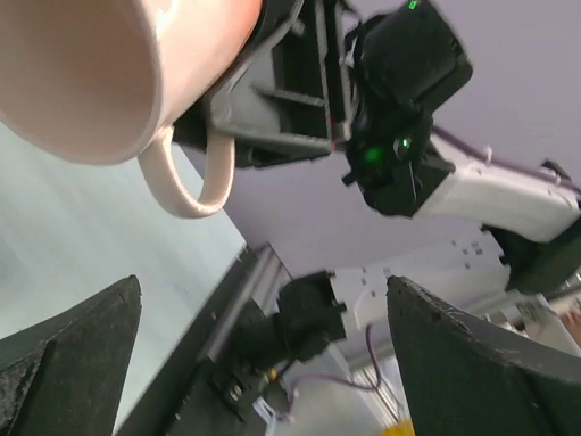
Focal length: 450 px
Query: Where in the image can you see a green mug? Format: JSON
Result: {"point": null}
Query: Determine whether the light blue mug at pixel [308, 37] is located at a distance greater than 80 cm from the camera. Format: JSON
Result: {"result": null}
